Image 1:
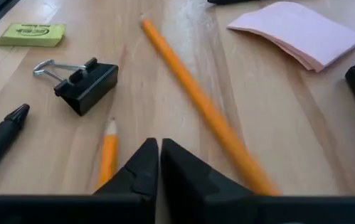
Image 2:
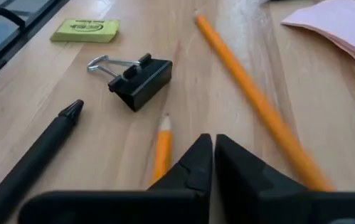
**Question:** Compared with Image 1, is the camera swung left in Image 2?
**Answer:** Yes.

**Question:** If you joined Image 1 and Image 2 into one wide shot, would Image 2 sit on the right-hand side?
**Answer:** No.

